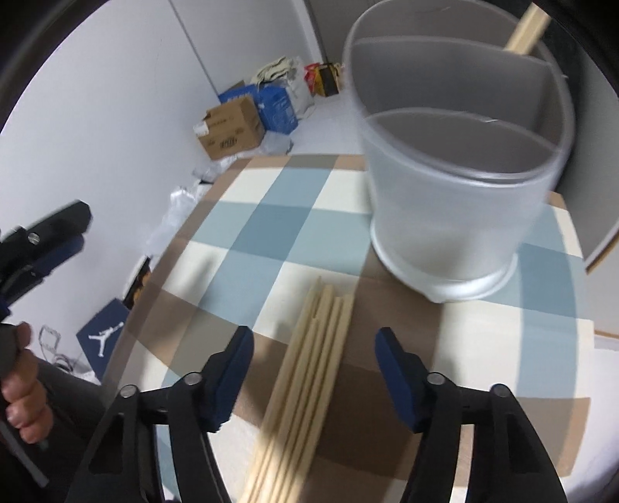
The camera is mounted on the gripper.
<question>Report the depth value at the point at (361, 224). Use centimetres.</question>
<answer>19.3 centimetres</answer>
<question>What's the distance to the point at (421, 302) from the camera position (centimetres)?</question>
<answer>14.5 centimetres</answer>
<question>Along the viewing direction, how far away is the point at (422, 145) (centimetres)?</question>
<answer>7.8 centimetres</answer>
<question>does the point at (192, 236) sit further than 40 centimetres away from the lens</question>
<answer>no</answer>
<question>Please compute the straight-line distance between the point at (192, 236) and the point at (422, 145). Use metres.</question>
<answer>0.243 metres</answer>
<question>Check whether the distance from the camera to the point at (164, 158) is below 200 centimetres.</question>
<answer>yes</answer>
